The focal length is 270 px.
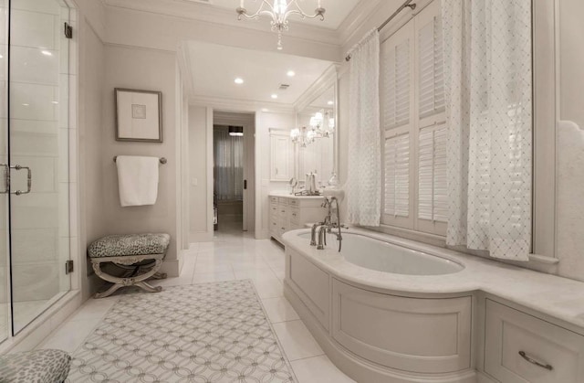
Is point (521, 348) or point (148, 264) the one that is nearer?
point (521, 348)

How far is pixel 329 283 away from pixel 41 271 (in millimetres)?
2169

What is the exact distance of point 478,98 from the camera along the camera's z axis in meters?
1.67

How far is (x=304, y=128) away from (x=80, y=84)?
3420 millimetres

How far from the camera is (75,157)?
2221 millimetres

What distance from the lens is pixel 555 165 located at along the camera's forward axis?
1.38 m

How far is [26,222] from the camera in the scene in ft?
6.25

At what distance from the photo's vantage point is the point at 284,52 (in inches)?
131

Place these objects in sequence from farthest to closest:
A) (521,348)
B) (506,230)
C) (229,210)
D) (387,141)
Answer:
(229,210) → (387,141) → (506,230) → (521,348)

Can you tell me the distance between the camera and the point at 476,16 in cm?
169

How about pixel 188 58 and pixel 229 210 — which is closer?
pixel 188 58

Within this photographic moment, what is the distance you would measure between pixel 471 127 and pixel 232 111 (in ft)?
14.2

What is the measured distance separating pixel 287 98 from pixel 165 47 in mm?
2459

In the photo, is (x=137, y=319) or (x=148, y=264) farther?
(x=148, y=264)

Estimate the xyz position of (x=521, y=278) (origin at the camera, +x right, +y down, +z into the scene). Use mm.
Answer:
(1164, 440, 1356)

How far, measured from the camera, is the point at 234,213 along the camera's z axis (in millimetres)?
7867

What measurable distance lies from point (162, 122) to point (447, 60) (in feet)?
8.94

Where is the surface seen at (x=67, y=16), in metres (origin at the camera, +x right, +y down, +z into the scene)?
(-1.85, -1.43, 2.20)

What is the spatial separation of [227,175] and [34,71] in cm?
567

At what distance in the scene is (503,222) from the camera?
1.52 metres

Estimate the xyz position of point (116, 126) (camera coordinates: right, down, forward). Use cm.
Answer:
(-183, -68, 279)

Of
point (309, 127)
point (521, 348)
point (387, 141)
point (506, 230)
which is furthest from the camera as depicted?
point (309, 127)

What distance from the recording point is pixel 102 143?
2.75 meters
